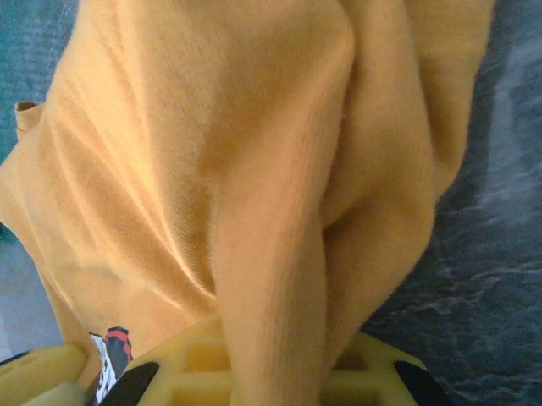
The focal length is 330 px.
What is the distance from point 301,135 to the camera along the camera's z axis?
0.062 m

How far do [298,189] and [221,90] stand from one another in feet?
0.079

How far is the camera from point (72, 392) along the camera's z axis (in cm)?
16.8

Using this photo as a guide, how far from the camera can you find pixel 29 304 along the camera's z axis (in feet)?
1.184

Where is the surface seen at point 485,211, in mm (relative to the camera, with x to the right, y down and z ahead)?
(40, 2, 63)

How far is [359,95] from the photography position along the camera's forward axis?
6.3cm

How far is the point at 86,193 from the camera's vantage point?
10.6 cm

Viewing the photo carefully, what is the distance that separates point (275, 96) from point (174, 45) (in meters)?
0.022

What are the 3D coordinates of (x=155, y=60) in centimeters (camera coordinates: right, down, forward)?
(-2.4, -2.8, 6.7)

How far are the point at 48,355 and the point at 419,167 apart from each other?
24.1cm

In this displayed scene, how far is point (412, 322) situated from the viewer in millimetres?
77

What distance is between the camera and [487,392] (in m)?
0.070

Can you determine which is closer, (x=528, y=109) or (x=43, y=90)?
(x=528, y=109)

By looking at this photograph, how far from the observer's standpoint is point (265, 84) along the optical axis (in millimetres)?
63

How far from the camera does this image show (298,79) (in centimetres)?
6.3

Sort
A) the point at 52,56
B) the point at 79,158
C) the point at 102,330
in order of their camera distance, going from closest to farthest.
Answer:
the point at 79,158 → the point at 102,330 → the point at 52,56

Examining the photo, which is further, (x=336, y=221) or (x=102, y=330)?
(x=102, y=330)

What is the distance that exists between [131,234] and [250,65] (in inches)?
2.61

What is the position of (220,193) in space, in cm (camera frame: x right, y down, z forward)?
(-1.2, -0.2, 7.1)

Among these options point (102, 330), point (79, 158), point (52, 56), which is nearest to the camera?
point (79, 158)

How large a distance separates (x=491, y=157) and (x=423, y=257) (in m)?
0.025

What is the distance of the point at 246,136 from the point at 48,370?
0.708 feet

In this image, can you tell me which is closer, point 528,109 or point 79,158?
point 528,109
